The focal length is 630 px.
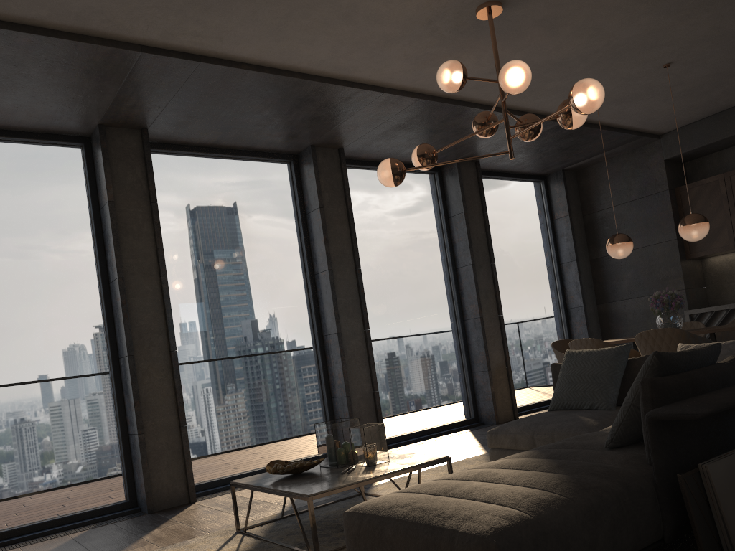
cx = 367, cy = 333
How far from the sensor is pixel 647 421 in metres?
2.39

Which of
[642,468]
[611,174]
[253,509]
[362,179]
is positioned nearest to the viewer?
[642,468]

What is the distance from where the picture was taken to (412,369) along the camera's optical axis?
6792 millimetres

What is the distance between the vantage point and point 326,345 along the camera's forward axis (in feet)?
20.0

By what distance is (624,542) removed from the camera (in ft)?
7.31

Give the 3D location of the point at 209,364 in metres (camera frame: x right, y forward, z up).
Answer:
(-1.36, 5.49, -0.26)

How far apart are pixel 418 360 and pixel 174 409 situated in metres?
2.80

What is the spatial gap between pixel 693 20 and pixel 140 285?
462cm

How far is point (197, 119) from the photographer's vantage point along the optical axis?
199 inches

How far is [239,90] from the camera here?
4.66 metres

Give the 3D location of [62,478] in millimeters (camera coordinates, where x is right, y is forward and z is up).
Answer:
(-2275, 4722, -1083)

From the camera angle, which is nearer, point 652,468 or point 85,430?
point 652,468

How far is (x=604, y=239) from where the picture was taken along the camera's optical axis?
8218 millimetres

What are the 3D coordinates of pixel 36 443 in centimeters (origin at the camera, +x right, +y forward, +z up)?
(-243, 465, -80)

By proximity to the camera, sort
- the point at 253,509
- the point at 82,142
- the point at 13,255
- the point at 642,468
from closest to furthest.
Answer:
1. the point at 642,468
2. the point at 253,509
3. the point at 13,255
4. the point at 82,142

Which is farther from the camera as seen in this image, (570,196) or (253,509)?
(570,196)

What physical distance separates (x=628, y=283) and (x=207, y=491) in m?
5.74

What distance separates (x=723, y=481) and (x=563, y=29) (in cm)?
351

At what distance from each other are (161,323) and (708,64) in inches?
204

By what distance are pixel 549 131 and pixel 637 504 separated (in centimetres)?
520

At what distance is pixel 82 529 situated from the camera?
4537mm

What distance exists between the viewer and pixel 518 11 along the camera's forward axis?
13.8ft

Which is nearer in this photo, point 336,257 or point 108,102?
point 108,102
